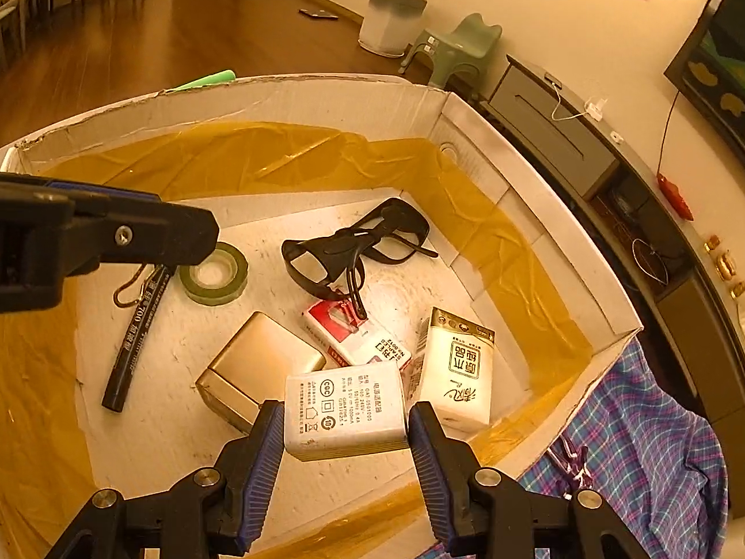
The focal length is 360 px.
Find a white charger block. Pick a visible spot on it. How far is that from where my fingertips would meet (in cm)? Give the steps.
Where the fingertips would meet: at (349, 416), depth ≈ 12.9 cm
White charger block: at (345, 412), depth ≈ 11.6 cm
Ahead = object depth - fingertip depth = 11.6 - 12.9 = -1.3 cm
Right of the fingertips ≈ -0.2 cm
Down from the fingertips ≈ -0.5 cm
Total distance = sqrt(ahead^2 + right^2 + down^2) = sqrt((-1.3)^2 + (-0.2)^2 + (-0.5)^2) = 1.4 cm
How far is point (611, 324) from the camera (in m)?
0.179
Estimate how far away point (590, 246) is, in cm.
17.9
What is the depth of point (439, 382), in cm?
21.5
